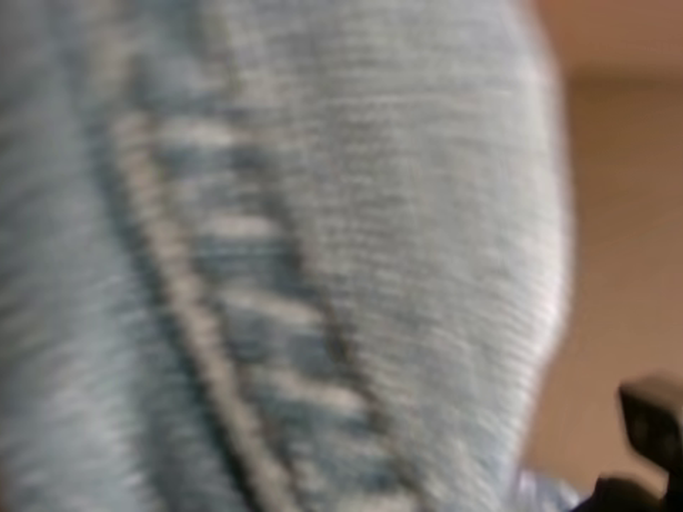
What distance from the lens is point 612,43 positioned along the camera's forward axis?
70.2 centimetres

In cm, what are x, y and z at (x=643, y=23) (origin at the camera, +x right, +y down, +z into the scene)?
(40.6, -31.4, 63.8)

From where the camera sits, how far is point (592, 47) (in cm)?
72.2

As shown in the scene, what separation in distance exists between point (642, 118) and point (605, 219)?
0.654 ft

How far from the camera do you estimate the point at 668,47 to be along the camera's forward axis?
70.5cm

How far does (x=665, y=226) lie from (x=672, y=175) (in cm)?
9.5

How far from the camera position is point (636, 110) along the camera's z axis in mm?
834

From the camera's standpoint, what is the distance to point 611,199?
31.69 inches

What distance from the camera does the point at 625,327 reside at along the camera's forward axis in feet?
2.317

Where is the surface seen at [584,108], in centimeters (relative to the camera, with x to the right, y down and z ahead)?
(44.4, -27.0, 86.5)

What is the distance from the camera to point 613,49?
725mm

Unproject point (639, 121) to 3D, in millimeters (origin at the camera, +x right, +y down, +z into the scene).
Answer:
(520, -235, 828)

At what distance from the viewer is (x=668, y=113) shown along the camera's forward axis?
2.676 ft

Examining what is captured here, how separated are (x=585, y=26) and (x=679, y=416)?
1.954 feet

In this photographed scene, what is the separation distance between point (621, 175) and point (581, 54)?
0.218m

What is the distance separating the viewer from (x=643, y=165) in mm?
807

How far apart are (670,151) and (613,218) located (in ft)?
0.493
